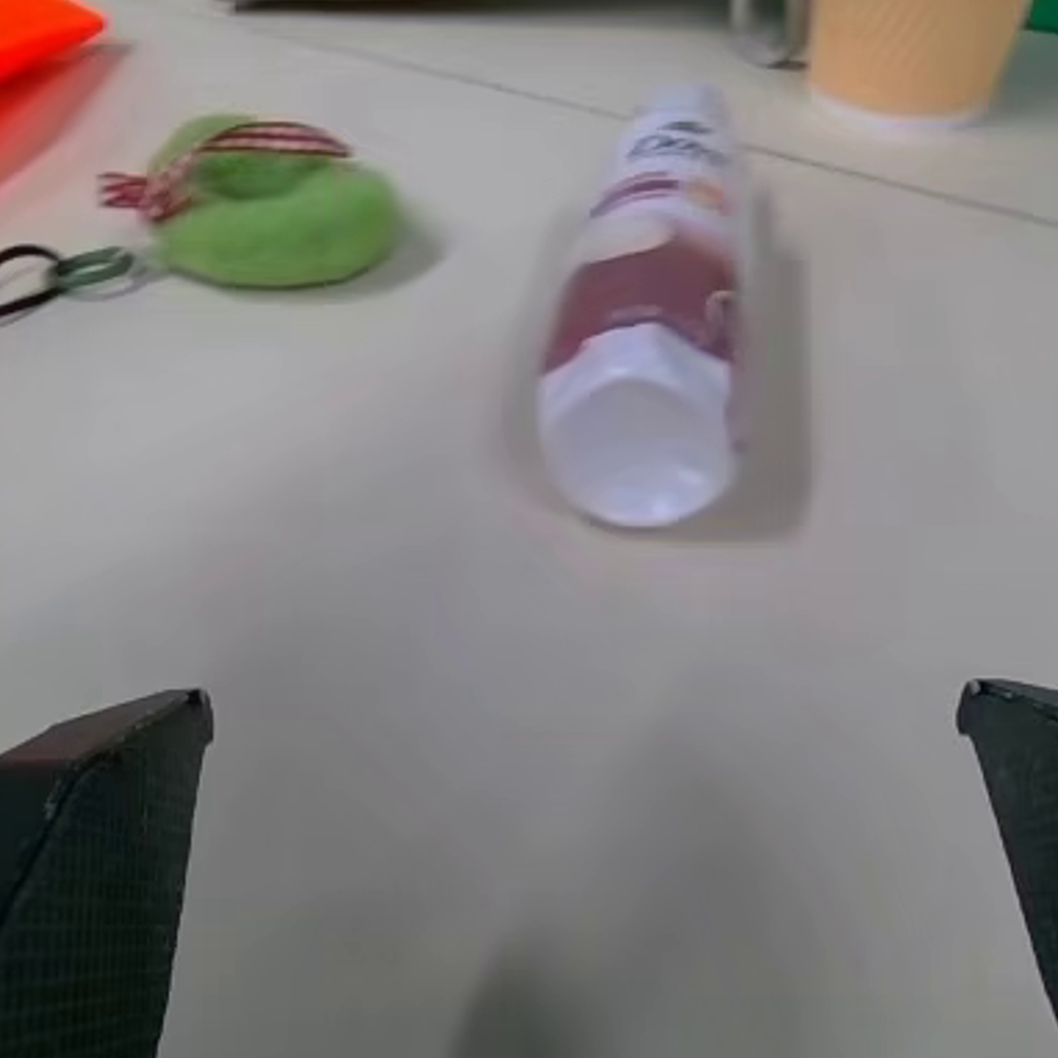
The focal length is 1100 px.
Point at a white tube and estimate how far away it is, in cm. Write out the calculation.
Location: (649, 414)
Endpoints: (558, 301), (744, 314)
Size in the image = √((744 − 558)² + (314 − 301)²) = 186 px
Physical size ≈ 3.3 cm
Depth = focal length × physical size ÷ size in the image = 1100 × 3.3 ÷ 186 = 19.5 cm
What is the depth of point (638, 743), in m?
0.156
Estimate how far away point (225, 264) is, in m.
0.254
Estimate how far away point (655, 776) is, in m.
0.151
